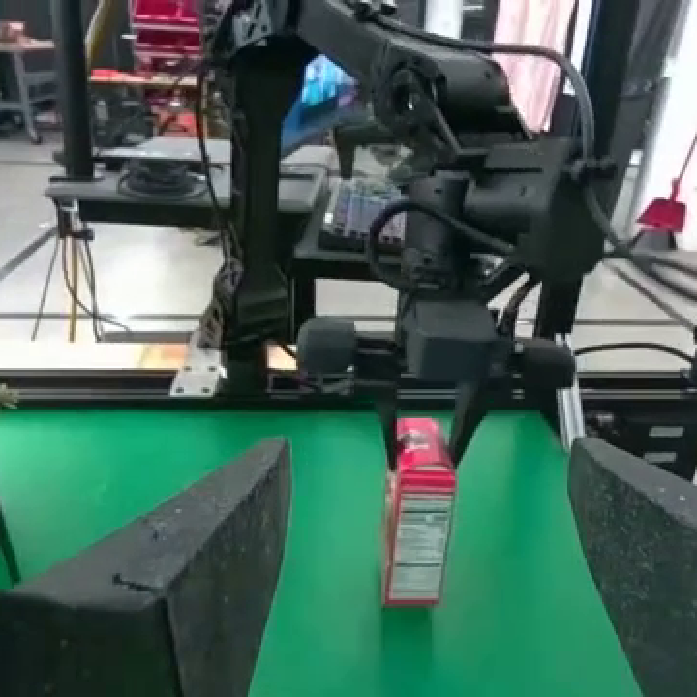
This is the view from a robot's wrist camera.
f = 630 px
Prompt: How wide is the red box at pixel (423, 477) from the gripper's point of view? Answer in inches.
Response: 1.8

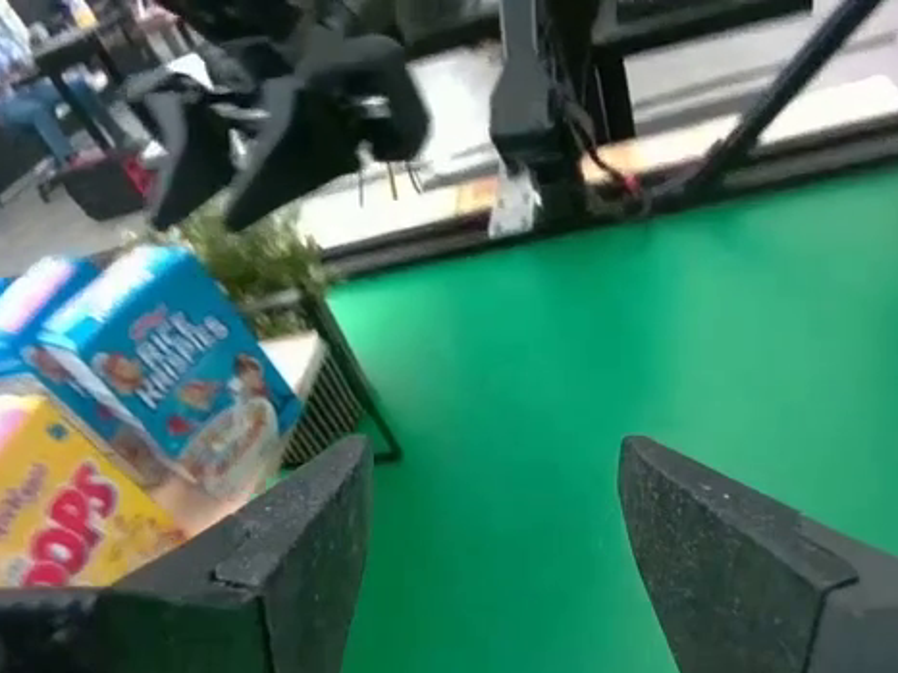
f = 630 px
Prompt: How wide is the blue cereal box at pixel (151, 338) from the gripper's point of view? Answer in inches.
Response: 3.0

